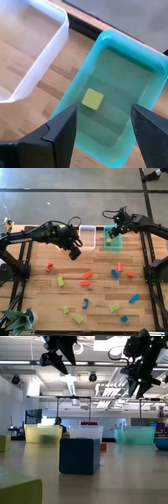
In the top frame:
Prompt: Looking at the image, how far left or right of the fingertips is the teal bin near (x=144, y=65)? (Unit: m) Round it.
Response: right: 0.09 m

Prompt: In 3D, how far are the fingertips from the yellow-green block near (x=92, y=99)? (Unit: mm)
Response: approx. 157 mm

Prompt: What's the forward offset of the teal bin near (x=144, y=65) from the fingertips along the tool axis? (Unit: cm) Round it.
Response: approx. 19 cm

